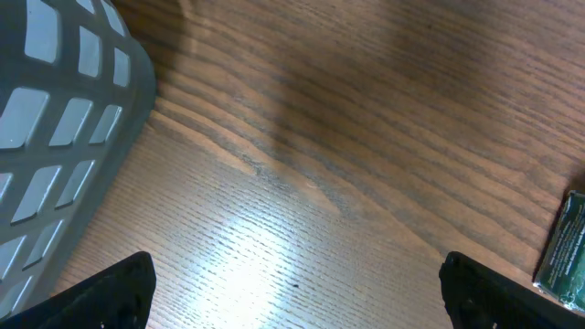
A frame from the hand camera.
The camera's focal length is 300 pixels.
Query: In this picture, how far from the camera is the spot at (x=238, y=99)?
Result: Roughly 19.7 cm.
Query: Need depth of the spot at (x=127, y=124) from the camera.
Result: Roughly 17.9 cm.
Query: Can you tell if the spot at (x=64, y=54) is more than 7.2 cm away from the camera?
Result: Yes.
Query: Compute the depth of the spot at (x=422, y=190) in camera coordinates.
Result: Roughly 18.8 cm.
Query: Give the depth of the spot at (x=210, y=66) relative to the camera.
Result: Roughly 19.8 cm.
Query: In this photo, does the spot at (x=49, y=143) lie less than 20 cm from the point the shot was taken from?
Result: Yes.
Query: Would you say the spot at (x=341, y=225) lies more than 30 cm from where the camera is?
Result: No.
